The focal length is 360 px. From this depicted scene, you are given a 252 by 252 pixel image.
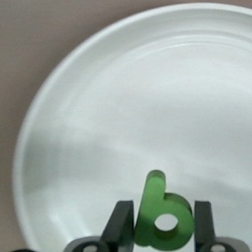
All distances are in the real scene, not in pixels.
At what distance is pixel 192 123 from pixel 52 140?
0.078 meters

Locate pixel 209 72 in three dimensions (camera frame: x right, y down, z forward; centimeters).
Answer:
(4.7, -3.0, 19.8)

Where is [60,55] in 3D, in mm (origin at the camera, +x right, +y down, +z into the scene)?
(-36, -40, 210)

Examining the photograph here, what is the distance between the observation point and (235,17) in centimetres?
17.4

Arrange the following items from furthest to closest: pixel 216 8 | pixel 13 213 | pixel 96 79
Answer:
pixel 13 213
pixel 96 79
pixel 216 8

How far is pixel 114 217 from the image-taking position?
0.489ft

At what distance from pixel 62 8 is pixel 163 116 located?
0.082m

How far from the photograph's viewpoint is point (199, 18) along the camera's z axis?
178 millimetres

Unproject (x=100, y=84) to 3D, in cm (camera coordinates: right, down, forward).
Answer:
(-1.3, -2.3, 20.1)

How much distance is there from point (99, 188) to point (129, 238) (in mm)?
69

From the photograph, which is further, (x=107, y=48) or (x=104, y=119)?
(x=104, y=119)

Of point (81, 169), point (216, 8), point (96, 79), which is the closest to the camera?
point (216, 8)

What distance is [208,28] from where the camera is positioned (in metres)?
0.184

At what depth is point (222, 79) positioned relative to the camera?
0.198 meters

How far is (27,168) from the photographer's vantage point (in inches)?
8.11

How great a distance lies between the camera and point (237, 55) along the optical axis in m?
0.191

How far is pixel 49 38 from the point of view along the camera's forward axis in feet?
0.682

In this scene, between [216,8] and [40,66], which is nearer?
[216,8]

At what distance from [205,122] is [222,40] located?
0.159 feet

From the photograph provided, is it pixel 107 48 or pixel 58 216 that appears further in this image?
pixel 58 216

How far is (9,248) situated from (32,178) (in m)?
0.065

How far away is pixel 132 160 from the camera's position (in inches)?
8.55
